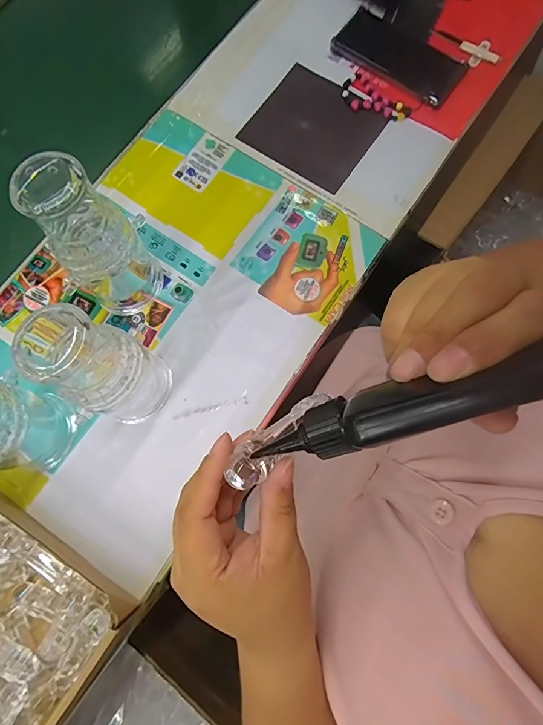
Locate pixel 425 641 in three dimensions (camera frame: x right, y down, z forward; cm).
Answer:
(8.3, 15.1, 21.3)

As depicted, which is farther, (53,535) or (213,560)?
(53,535)

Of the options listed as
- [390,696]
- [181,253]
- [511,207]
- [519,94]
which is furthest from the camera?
[511,207]

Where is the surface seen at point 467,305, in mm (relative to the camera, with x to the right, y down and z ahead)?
(74, -21, 148)

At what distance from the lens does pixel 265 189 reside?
47.4 cm

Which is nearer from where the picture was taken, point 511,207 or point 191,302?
point 191,302

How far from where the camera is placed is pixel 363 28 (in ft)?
1.711

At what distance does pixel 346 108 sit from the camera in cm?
50.0

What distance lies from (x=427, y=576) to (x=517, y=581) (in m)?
0.045

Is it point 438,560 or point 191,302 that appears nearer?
point 438,560

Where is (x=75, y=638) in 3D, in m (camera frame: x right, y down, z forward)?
(-0.179, 0.252, 0.359)

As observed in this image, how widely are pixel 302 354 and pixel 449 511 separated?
22.6 cm

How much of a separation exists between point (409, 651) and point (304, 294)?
1.082 ft

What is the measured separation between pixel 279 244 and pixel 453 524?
0.339 m

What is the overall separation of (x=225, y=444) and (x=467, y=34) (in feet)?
2.450

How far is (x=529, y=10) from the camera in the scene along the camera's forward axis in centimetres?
57.7

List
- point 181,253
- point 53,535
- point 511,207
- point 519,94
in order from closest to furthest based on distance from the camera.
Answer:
point 53,535, point 181,253, point 519,94, point 511,207

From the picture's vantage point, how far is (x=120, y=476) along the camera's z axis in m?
0.403

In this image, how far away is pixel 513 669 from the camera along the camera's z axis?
0.598 ft

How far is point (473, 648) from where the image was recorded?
197 mm

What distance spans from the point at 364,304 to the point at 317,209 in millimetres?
212

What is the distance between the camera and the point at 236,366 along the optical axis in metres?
0.428

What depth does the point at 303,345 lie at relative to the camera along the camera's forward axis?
432 millimetres
